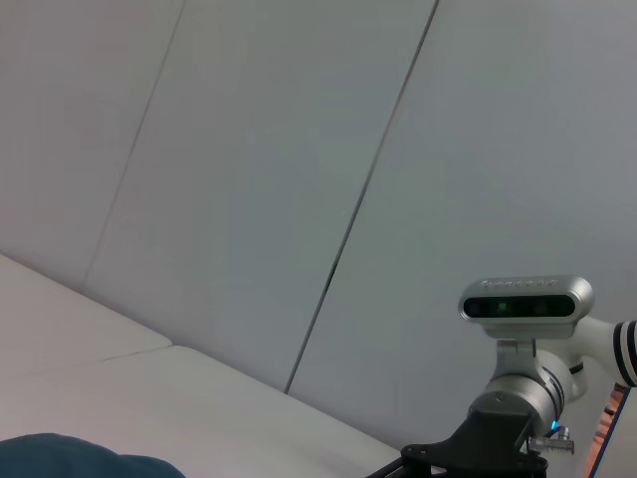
- So how far is the surface at (354, 356) from the surface at (410, 139) in mm? Answer in a sentence.
- The distance separating the surface at (354, 356) and the surface at (410, 139) is roughly 321 millimeters.
- So is the surface at (515, 276) further from the camera than 2000 millimeters, would you say?
- no
- How much more distant from the viewpoint is the surface at (178, 27) than the surface at (622, 42) in mm? Answer in a sentence.
- Relative to the surface at (622, 42), the surface at (178, 27) is further back by 179 millimeters.
- depth from camera for the surface at (354, 356)
[mm] Answer in a sentence.
- The surface at (354, 356) lies at roughly 879 millimeters from the camera.
- How far is the surface at (593, 189) to the surface at (515, 276) in mm? Answer in a sentence.
- The surface at (593, 189) and the surface at (515, 276) sit about 150 millimeters from each other.
